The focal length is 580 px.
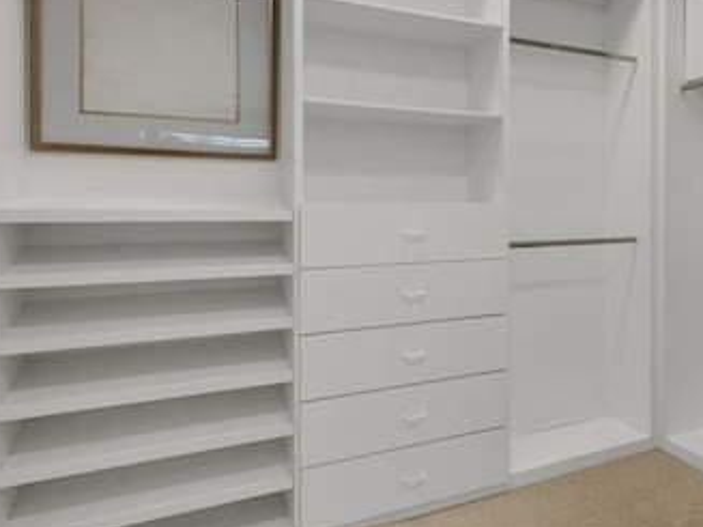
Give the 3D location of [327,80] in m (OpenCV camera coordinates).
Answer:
(-0.07, -0.67, 2.16)

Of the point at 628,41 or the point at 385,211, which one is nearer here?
the point at 385,211

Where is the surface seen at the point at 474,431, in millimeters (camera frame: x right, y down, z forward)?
(446, 592, 2036)

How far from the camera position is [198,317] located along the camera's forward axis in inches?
74.0

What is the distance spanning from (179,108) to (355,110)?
56 centimetres

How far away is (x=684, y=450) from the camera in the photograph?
2.17 meters

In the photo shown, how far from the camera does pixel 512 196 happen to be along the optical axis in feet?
7.93

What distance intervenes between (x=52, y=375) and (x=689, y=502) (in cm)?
208

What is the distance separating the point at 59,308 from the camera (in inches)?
77.2

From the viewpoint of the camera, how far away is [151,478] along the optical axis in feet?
6.42

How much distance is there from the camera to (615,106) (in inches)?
95.4

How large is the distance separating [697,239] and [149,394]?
2116 millimetres

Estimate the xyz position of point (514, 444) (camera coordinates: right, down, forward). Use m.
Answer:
(0.70, 0.76, 2.39)

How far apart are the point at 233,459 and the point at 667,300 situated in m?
1.75

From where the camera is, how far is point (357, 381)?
1917 mm

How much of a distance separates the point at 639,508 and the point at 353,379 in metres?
1.09

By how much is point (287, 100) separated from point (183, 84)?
14.0 inches

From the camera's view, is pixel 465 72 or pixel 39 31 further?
pixel 465 72

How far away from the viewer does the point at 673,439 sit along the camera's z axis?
88.2 inches

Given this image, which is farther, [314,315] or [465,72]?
[465,72]

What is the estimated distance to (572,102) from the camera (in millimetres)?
2441
